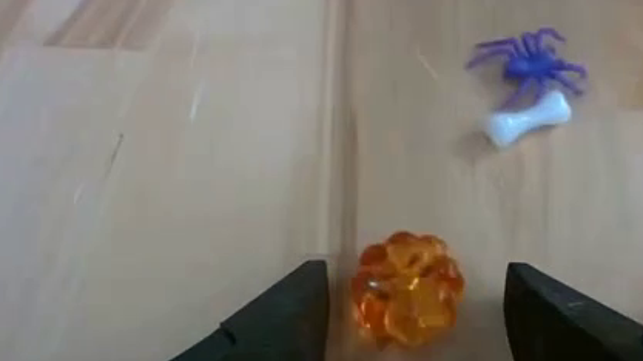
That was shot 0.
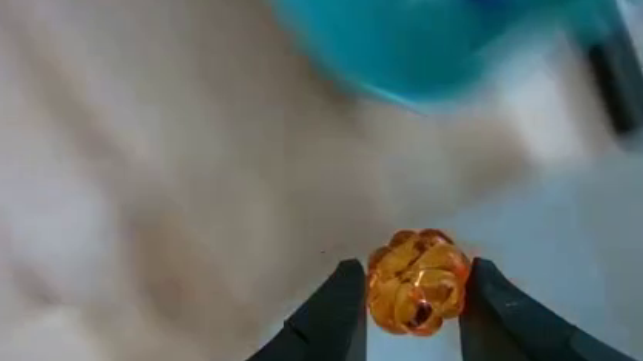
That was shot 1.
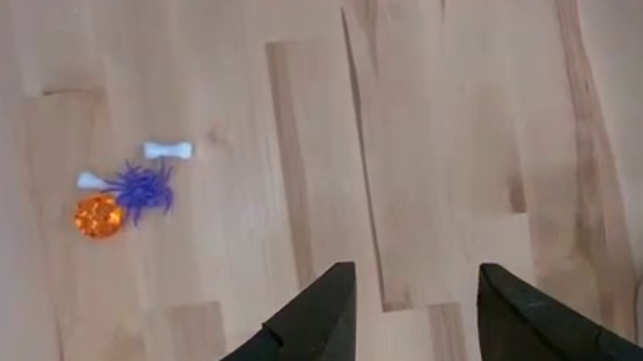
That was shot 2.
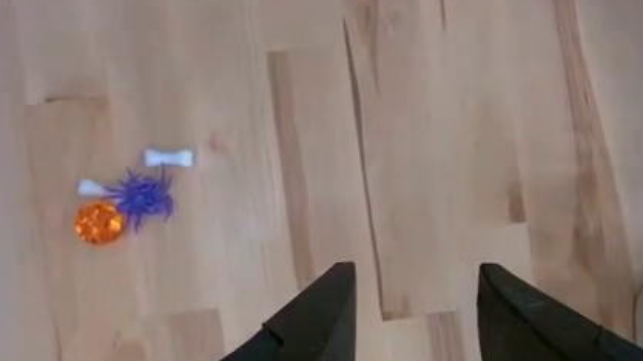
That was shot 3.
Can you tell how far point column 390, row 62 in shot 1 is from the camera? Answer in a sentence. Point column 390, row 62 in shot 1 is at a depth of 23.0 cm.
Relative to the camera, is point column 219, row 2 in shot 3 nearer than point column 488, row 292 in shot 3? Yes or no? no
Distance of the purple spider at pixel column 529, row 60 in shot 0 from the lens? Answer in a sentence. The purple spider at pixel column 529, row 60 in shot 0 lies at roughly 14.3 cm from the camera.
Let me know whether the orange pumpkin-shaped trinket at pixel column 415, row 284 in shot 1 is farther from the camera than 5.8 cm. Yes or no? yes
